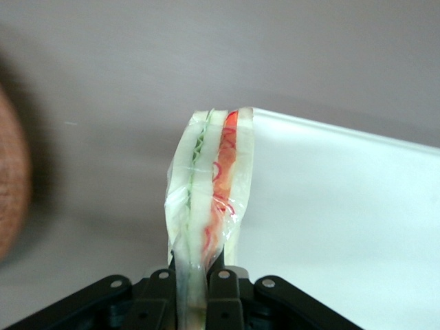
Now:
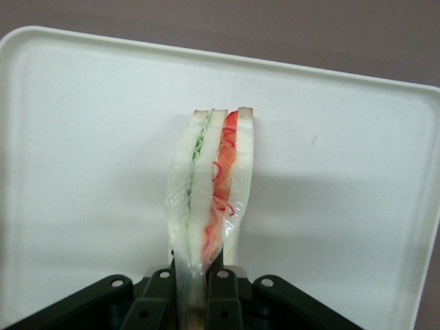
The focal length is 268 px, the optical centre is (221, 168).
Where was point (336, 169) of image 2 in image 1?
out of view
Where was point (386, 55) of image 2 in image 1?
out of view
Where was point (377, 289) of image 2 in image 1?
out of view
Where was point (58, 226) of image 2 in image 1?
[240, 246]
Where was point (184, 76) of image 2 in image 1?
[352, 148]
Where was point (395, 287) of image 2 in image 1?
out of view
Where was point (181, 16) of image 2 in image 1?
[358, 104]
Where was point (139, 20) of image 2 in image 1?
[327, 104]
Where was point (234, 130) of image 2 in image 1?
moved
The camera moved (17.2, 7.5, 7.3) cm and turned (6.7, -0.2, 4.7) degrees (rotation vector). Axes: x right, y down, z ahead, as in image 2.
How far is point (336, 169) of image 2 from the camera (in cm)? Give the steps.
Match in image 1: out of view, so can't triangulate
Depth by eye ≈ 23.1 cm
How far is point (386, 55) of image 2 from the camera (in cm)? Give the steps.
Match in image 1: out of view, so can't triangulate
Depth by eye ≈ 22.1 cm
